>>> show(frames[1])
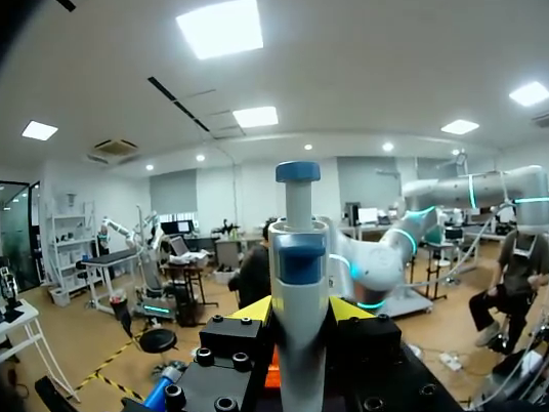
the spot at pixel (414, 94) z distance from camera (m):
2.1
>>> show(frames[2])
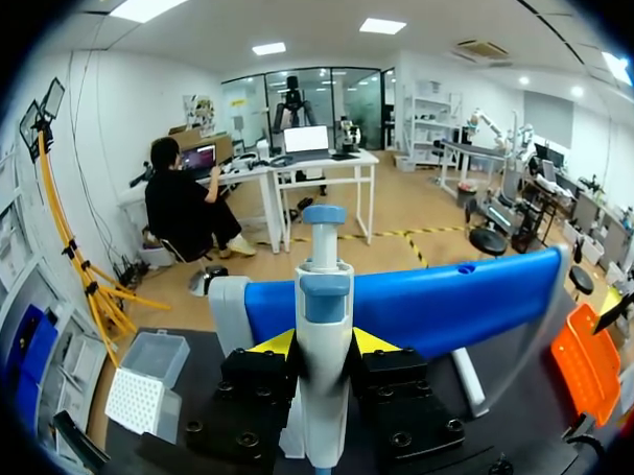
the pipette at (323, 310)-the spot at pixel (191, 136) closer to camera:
pipette at (323, 310)
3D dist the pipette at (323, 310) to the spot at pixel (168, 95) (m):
3.9
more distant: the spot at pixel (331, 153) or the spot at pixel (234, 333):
spot at pixel (331, 153)
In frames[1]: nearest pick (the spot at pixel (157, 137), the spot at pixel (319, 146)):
spot at pixel (157, 137)
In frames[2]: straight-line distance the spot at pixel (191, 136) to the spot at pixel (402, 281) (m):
3.7
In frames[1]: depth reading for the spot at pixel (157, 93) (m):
2.0
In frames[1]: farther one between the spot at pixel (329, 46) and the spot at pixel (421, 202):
spot at pixel (329, 46)
